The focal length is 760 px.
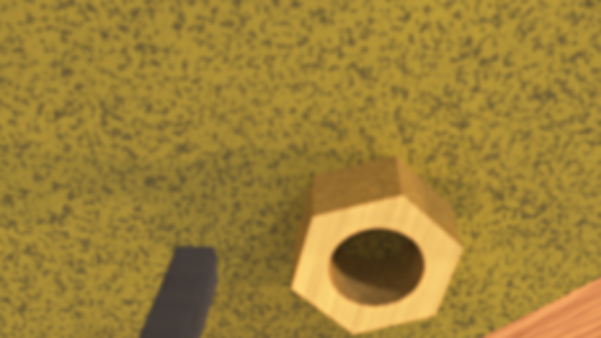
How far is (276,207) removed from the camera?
0.564 ft

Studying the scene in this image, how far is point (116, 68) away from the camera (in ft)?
0.514

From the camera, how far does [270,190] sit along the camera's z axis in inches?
6.68

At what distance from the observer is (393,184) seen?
6.07 inches

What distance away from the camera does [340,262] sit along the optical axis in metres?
0.173

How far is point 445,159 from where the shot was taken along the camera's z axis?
16.5 cm

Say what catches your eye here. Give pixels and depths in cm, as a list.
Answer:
- nut [383, 278]: 17.2 cm

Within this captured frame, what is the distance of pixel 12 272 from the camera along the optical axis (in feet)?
0.598

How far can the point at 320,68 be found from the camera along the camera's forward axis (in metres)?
0.155
